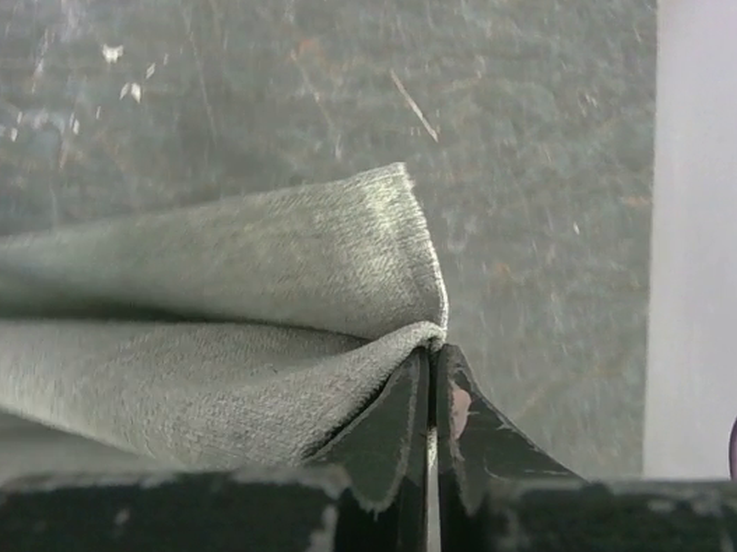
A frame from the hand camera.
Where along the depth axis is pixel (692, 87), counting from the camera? ~72.8 cm.
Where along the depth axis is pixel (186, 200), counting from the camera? ~40.8 cm.
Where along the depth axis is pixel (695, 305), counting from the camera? ~68.5 cm.
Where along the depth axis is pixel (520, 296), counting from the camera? ~57.4 cm.
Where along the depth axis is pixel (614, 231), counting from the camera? ~66.7 cm.
